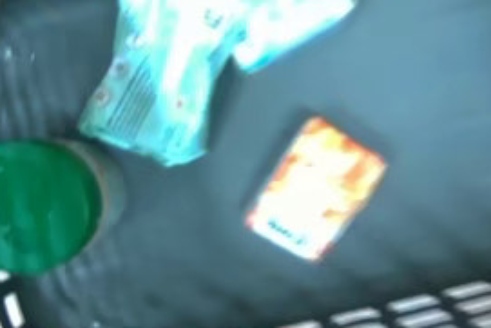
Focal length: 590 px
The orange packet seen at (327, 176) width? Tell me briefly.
Roughly 5.3 centimetres.
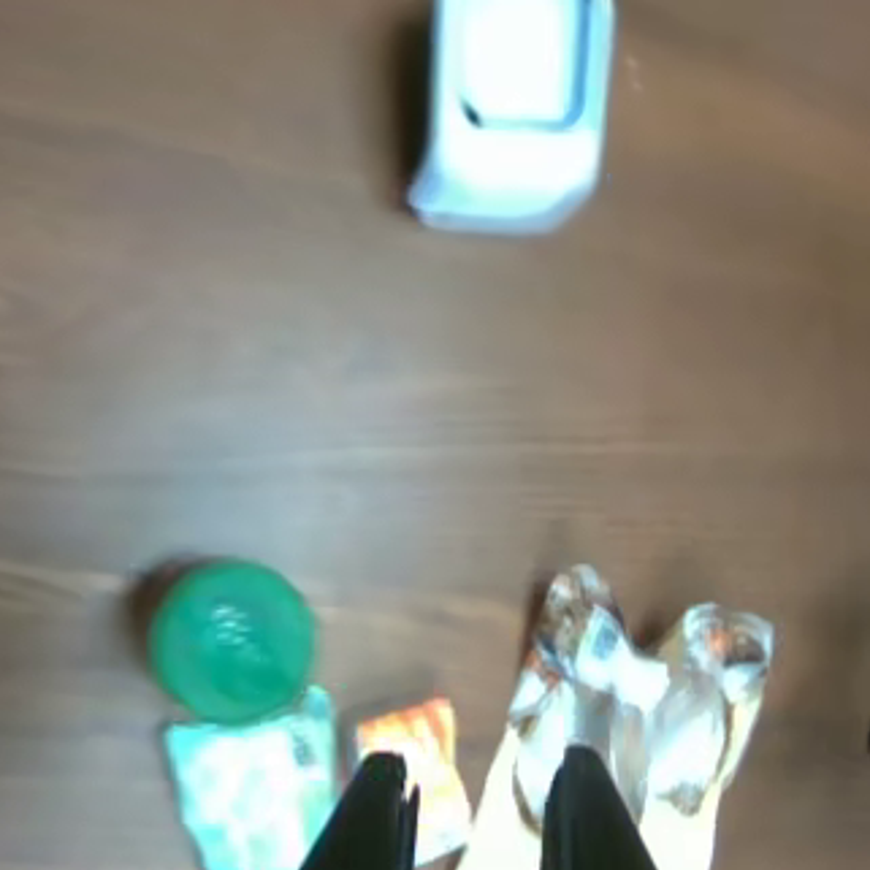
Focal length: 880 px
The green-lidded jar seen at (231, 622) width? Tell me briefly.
Roughly 6.5 centimetres.
